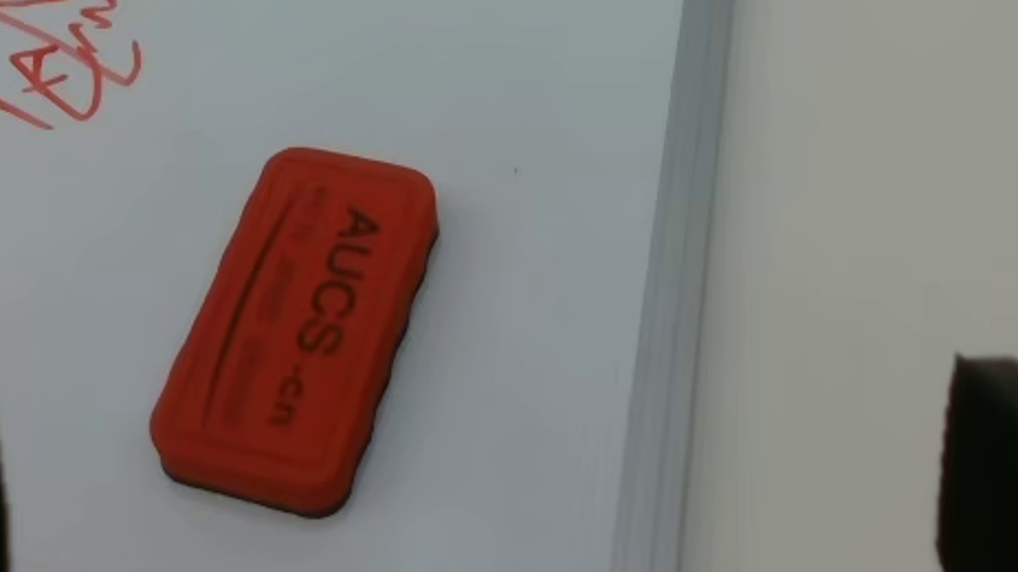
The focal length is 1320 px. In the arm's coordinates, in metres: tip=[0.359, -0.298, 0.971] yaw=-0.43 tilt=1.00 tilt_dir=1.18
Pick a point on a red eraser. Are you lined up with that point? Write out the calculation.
Red eraser: pixel (300, 326)
Where the gripper would land, going straight down: below the image
Gap right in the image ≈ -0.055 m
Gap up in the image ≈ 0.124 m
Image right, in the arm's axes = (cos(yaw), sin(yaw)) = (cos(-0.43), sin(-0.43)) = (0.909, -0.417)
Image up, in the arm's axes = (-sin(yaw), cos(yaw)) = (0.417, 0.909)
Move = gap right · image right + gap up · image up = -0.055 · (0.909, -0.417) + 0.124 · (0.417, 0.909) = (0.002, 0.136) m
Goal = tip + move = (0.359, -0.298) + (0.002, 0.136) = (0.361, -0.162) m
Distance to move = √(0.002² + 0.136²) = 0.136 m
Lined up (within 0.02 m)? 0.136 ≥ 0.02, so no
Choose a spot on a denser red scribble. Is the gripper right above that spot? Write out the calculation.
Denser red scribble: pixel (58, 84)
Where the gripper would land, going straight down: below the image
Gap right in the image ≈ -0.152 m
Gap up in the image ≈ 0.238 m
Image right, in the arm's axes = (cos(yaw), sin(yaw)) = (cos(-0.43), sin(-0.43)) = (0.909, -0.417)
Image up, in the arm's axes = (-sin(yaw), cos(yaw)) = (0.417, 0.909)
Move = gap right · image right + gap up · image up = -0.152 · (0.909, -0.417) + 0.238 · (0.417, 0.909) = (-0.039, 0.280) m
Goal = tip + move = (0.359, -0.298) + (-0.039, 0.280) = (0.320, -0.018) m
Distance to move = √((-0.039)² + 0.280²) = 0.283 m
Lined up (within 0.02 m)? 0.283 ≥ 0.02, so no
